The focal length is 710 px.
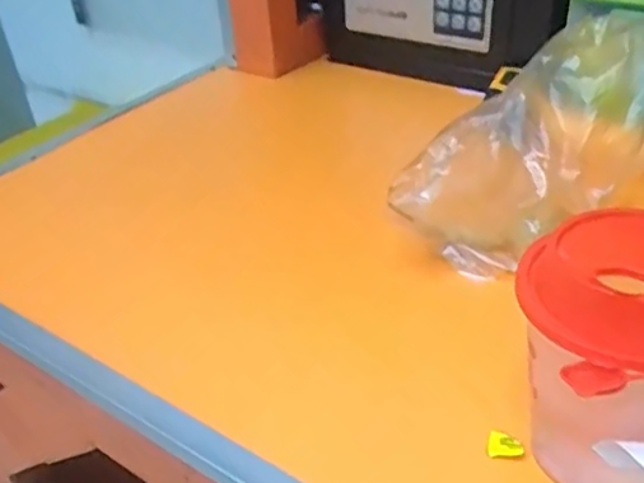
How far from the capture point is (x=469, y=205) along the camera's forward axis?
42.1cm

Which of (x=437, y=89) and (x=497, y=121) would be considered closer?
(x=497, y=121)

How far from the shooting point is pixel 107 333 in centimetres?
100.7

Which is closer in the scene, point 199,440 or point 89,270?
point 199,440

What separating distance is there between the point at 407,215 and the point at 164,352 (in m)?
0.722

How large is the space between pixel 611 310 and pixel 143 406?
24.0 centimetres

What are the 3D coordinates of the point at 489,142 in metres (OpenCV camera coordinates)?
(0.094, -0.055, 0.403)

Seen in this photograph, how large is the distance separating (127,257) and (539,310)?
0.708 m

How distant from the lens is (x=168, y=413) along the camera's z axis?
36.5 centimetres

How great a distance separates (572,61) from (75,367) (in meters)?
0.338

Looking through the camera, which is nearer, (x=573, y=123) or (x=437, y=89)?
(x=573, y=123)

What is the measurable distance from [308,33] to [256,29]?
9.2 centimetres

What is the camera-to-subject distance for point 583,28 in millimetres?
448

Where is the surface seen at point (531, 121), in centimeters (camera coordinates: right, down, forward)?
(12.3, -7.0, 42.0)

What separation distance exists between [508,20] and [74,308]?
0.655 meters

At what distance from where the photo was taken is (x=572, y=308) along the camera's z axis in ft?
0.857

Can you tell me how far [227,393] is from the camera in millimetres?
1132

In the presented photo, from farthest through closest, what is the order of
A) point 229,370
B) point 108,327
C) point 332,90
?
point 229,370 → point 108,327 → point 332,90

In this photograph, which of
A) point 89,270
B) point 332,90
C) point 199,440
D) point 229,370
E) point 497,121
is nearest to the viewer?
point 199,440

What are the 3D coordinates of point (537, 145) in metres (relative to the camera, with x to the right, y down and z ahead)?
(0.127, -0.056, 0.420)

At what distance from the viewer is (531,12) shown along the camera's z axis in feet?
1.970

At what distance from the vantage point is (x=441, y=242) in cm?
45.0

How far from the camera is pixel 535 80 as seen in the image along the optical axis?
42.3cm
